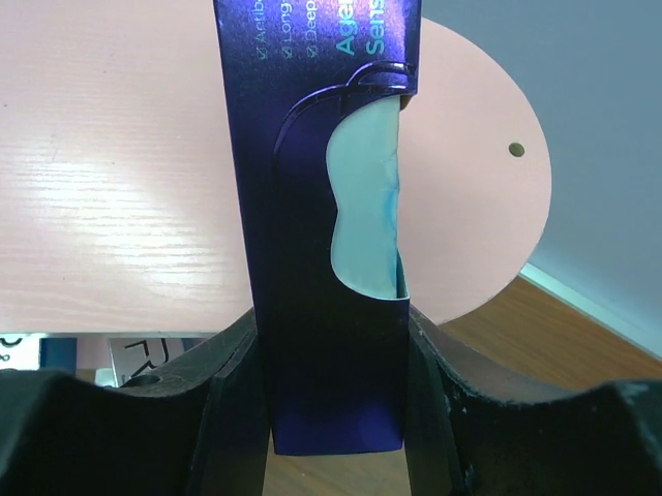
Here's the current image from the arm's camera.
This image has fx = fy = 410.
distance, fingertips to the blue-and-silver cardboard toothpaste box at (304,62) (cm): 8.6
